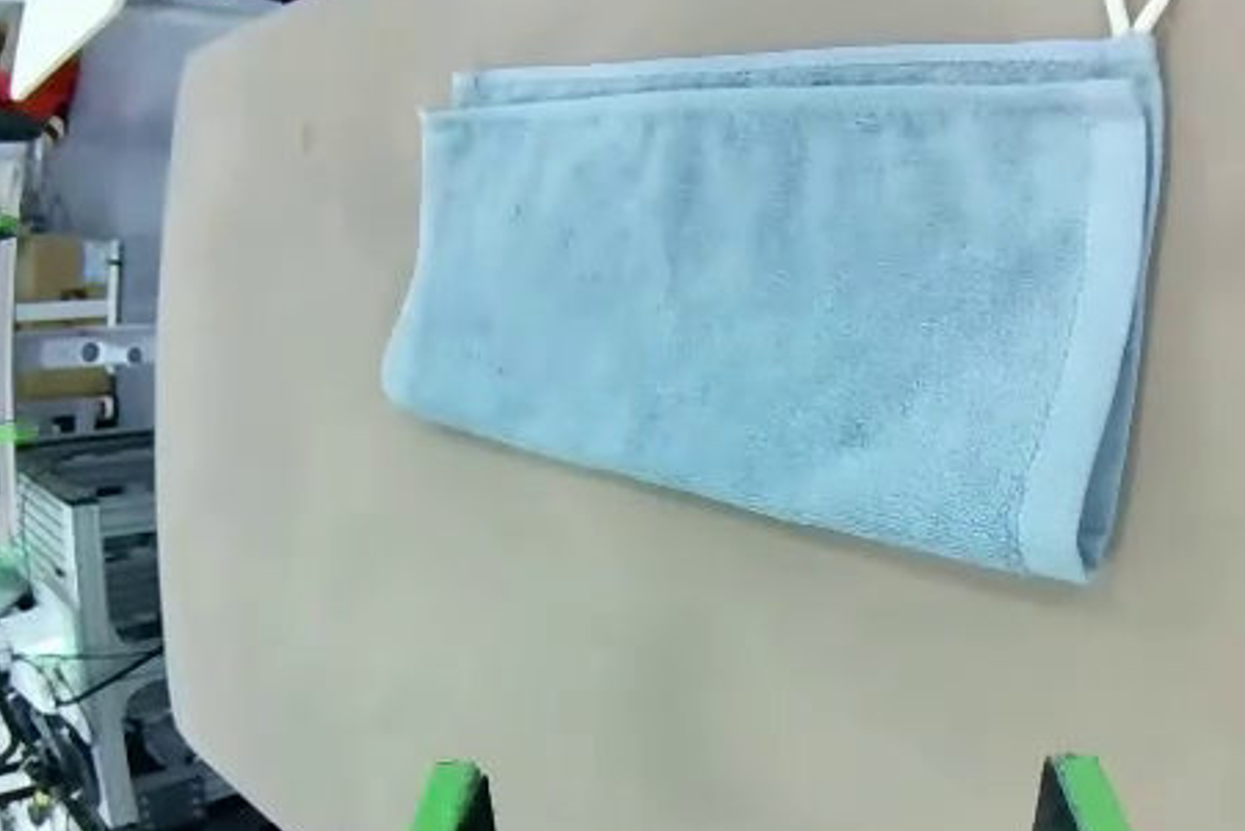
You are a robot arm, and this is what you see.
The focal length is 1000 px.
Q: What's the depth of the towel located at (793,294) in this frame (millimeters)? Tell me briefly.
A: In this image, the depth of the towel located at (793,294) is roughly 360 mm.
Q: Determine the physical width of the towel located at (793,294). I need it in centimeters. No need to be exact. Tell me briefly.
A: The breadth of the towel located at (793,294) is about 18 cm.
